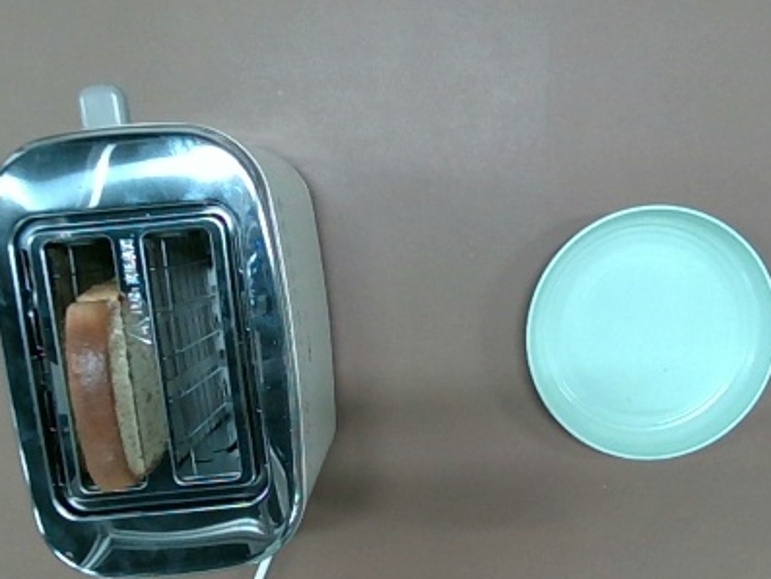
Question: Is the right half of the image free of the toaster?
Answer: Yes

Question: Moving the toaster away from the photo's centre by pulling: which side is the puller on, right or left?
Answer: Left

